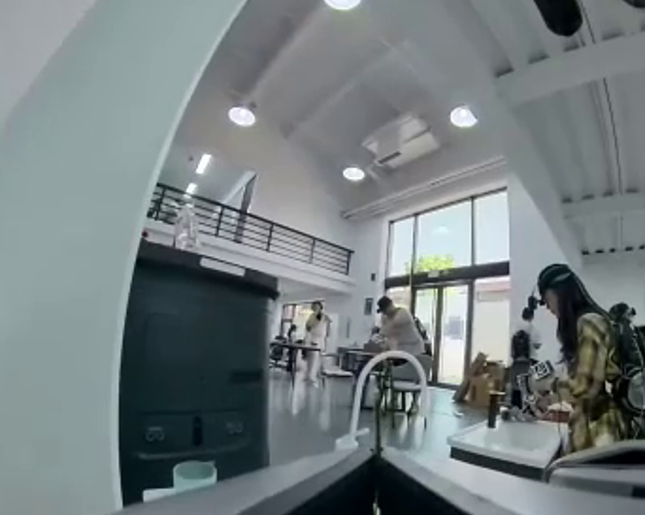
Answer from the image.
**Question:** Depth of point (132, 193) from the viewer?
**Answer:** Roughly 1.1 feet

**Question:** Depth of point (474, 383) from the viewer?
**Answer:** Roughly 12.2 feet

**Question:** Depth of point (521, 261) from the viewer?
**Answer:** Roughly 12.8 feet

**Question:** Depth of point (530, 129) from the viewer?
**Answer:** Roughly 5.7 feet

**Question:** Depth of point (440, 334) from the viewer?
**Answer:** Roughly 16.3 feet

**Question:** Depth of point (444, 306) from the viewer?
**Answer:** Roughly 16.8 feet

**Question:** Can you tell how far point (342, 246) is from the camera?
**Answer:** Roughly 22.7 feet

